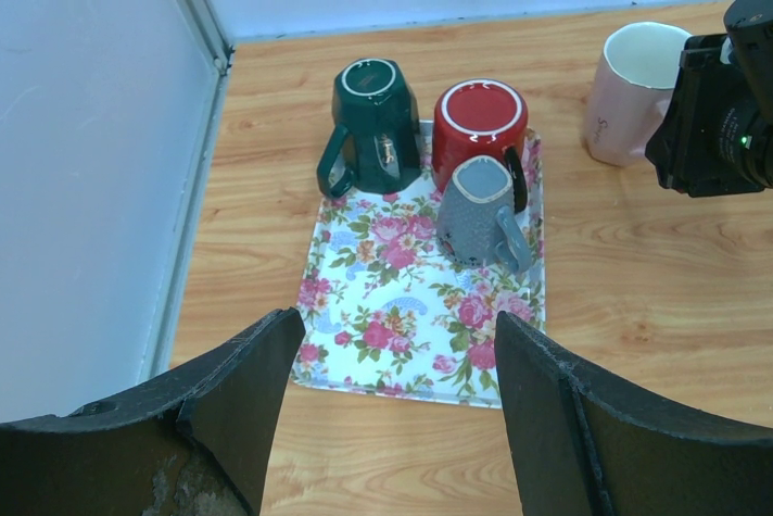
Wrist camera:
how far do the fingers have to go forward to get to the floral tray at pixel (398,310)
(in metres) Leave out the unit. 0.152
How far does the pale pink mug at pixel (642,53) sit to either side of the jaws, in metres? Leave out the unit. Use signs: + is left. -0.218
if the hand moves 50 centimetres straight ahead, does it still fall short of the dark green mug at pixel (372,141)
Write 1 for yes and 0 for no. 0
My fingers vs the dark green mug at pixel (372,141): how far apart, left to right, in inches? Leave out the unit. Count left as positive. +0.8
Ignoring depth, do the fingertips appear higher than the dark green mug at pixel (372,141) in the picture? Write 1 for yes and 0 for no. 0
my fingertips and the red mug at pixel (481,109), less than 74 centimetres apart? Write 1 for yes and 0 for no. 1
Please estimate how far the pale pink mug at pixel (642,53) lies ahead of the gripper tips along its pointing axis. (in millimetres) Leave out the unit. 325
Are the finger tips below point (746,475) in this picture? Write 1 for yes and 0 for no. 0
